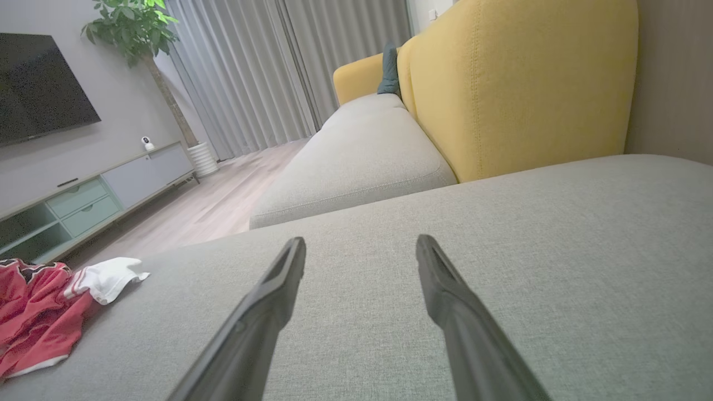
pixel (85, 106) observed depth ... 2.26 metres
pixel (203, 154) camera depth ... 3.29 metres
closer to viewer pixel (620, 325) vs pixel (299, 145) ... Pixel (620, 325)
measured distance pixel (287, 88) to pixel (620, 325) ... 4.03 metres
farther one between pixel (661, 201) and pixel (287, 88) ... Pixel (287, 88)
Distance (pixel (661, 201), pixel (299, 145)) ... 3.49 metres
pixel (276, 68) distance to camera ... 3.49 metres
